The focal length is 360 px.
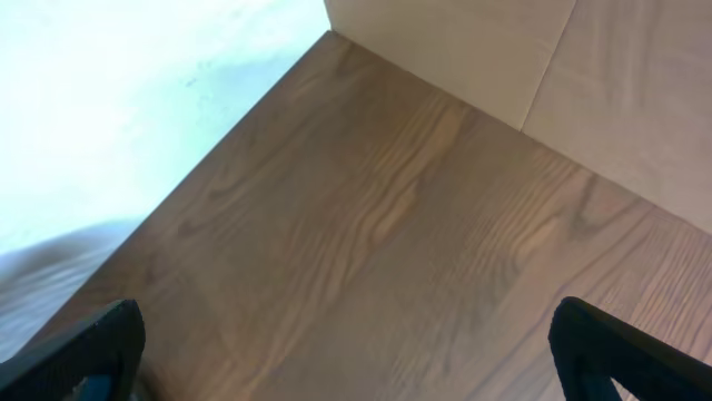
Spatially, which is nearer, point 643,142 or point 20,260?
point 643,142

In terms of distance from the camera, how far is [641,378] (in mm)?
69

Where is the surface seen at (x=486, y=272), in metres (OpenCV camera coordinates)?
(0.185, 0.101, 0.498)

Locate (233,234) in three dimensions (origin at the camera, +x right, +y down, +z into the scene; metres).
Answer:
(-0.198, 0.059, 0.596)

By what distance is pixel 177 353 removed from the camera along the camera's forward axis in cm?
54.3

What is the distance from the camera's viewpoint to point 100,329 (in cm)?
7.8

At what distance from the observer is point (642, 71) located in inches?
14.15

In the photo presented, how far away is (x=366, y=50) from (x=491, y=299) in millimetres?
483

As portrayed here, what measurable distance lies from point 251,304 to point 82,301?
312mm

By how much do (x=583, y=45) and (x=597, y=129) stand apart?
0.13 metres

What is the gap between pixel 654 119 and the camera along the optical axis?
0.39 metres

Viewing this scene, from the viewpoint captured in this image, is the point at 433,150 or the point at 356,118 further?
the point at 356,118

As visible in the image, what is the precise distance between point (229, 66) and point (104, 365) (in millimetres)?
589

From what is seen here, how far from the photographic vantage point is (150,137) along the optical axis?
0.56 meters

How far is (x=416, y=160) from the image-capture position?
1.897 feet

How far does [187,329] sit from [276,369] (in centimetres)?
15.9

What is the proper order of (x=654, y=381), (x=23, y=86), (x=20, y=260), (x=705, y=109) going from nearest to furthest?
(x=654, y=381), (x=705, y=109), (x=23, y=86), (x=20, y=260)

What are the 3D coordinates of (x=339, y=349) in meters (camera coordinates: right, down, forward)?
(-0.018, 0.208, 0.500)

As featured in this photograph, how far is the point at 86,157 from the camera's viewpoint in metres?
0.50

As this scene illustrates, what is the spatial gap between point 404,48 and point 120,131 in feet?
1.49

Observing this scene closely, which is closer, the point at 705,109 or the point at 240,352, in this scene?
the point at 705,109

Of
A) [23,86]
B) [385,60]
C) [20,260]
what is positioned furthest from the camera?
[385,60]

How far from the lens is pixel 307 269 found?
0.55m
